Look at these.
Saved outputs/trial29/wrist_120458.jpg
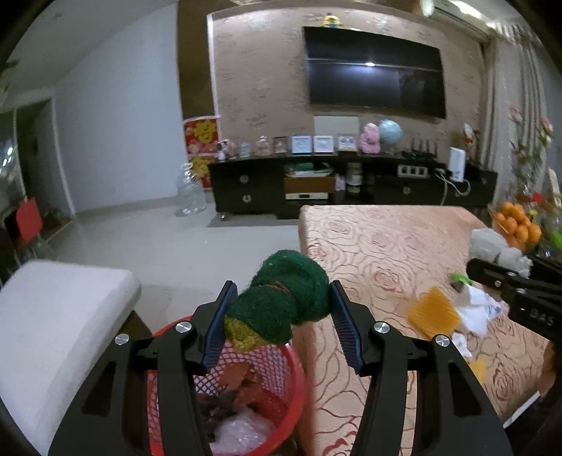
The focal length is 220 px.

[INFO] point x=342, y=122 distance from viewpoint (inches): 60.5
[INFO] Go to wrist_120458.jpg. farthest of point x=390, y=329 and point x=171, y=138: point x=171, y=138
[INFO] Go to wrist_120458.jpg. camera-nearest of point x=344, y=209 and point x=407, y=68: point x=344, y=209
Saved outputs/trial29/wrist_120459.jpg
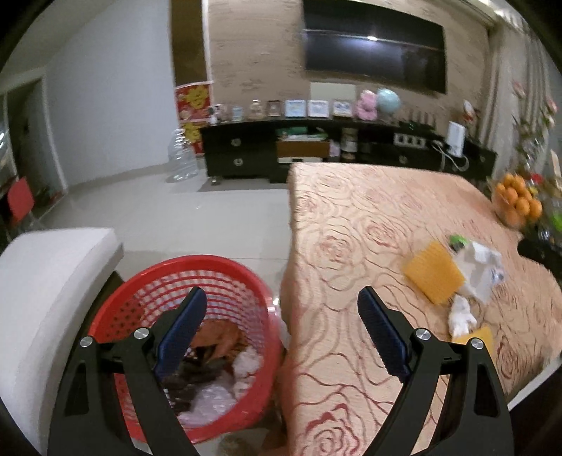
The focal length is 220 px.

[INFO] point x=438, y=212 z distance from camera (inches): 16.1
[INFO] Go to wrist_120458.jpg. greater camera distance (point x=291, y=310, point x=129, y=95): point x=129, y=95
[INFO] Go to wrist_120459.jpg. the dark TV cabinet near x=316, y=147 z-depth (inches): 53.1
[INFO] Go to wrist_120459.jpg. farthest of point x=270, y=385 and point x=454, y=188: point x=454, y=188
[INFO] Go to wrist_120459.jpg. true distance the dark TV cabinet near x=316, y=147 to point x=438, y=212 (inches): 42.7
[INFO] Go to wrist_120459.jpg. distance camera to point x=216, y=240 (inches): 39.9
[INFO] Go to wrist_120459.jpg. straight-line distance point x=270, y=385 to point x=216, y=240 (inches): 37.4
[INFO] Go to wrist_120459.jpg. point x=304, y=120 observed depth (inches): 47.5
